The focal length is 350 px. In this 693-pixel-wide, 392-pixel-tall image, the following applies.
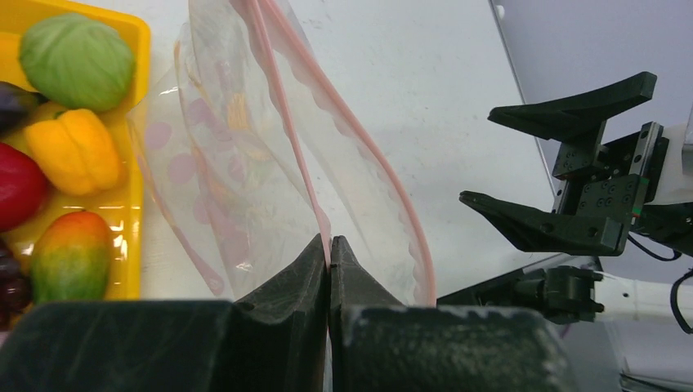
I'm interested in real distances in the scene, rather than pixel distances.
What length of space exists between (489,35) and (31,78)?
86.0 cm

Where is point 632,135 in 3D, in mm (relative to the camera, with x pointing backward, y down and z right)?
(-275, -52, 228)

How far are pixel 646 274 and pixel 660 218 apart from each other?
0.612m

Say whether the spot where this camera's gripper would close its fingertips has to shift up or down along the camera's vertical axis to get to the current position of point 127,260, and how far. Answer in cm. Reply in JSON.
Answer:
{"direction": "down", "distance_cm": 4.2}

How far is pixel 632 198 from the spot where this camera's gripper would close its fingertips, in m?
0.224

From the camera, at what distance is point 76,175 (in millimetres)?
341

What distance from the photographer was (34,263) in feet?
1.047

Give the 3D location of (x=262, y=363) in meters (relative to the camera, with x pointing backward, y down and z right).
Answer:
(-0.049, 0.023, -0.011)

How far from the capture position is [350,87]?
602 mm

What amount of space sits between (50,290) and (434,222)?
1.705 ft

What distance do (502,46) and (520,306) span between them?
61.3cm

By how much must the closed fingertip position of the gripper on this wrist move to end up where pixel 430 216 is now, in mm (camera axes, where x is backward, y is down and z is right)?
(-465, 10, 154)

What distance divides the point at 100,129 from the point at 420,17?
634 mm

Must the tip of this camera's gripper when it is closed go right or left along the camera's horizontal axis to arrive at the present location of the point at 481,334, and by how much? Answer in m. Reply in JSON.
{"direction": "right", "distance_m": 0.017}

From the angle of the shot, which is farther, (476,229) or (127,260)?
(476,229)

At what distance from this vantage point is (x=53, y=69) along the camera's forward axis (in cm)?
33.8

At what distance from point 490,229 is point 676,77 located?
1.432 feet

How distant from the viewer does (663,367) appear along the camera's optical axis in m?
0.756

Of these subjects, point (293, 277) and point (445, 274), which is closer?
point (293, 277)

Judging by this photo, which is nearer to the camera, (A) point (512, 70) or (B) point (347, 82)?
(B) point (347, 82)

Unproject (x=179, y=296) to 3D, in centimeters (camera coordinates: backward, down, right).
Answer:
(-40.8, 11.1, -19.2)

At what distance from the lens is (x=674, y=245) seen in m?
0.287

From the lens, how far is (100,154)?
0.350m

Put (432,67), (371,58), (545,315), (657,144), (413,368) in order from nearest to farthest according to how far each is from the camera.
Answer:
1. (413,368)
2. (657,144)
3. (545,315)
4. (371,58)
5. (432,67)

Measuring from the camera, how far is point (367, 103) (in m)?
0.610

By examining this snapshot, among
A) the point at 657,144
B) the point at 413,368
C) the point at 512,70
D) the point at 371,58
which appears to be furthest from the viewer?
the point at 512,70

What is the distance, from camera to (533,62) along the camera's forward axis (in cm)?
86.6
